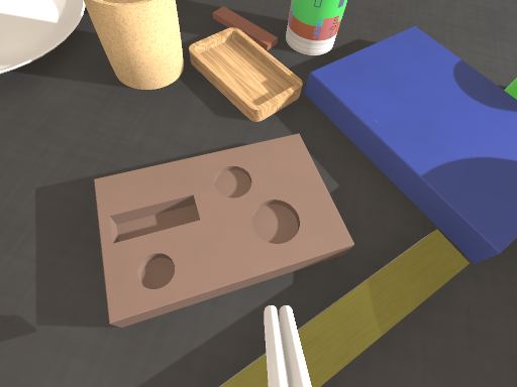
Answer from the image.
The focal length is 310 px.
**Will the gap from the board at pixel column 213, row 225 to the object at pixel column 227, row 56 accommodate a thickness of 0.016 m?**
Yes.

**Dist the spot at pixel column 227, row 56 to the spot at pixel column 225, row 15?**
0.059 m.

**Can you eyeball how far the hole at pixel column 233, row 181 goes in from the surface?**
0.004 m.

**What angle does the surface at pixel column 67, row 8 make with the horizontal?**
19°.

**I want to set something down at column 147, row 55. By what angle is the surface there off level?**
89°.

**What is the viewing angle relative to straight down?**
29°.

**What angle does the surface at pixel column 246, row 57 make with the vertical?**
89°.

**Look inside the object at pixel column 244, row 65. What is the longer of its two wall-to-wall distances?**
0.084 m.

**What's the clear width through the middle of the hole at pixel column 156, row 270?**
0.019 m.

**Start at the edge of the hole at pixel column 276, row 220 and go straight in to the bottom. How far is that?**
0.006 m.

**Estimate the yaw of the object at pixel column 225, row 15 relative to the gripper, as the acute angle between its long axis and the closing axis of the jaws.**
40°.

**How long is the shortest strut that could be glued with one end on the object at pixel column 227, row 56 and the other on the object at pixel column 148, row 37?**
0.006 m.

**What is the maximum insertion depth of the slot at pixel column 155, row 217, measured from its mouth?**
0.012 m.

